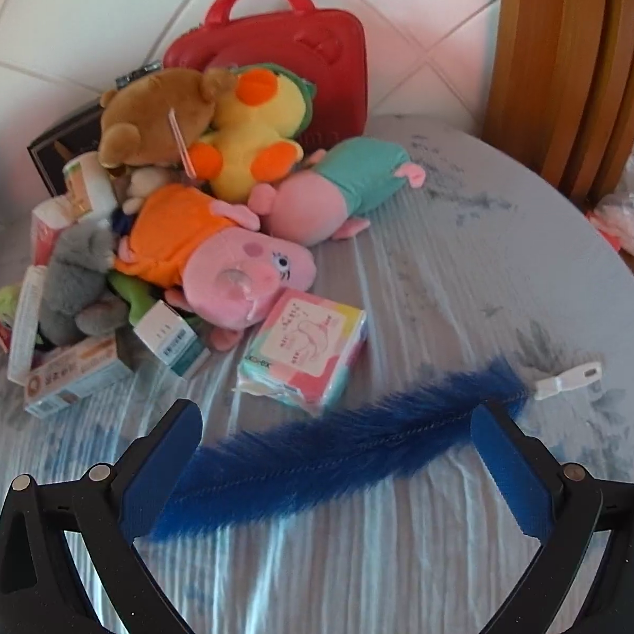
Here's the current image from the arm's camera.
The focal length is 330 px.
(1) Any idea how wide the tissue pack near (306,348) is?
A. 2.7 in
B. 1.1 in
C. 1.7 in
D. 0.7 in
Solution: A. 2.7 in
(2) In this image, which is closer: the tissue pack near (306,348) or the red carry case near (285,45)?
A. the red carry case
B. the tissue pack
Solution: B. the tissue pack
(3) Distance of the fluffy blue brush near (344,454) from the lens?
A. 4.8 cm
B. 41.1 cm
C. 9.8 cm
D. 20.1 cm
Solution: D. 20.1 cm
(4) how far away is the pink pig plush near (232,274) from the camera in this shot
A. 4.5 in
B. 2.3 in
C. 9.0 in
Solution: C. 9.0 in
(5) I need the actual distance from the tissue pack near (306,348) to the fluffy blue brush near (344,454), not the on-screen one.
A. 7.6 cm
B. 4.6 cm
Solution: A. 7.6 cm
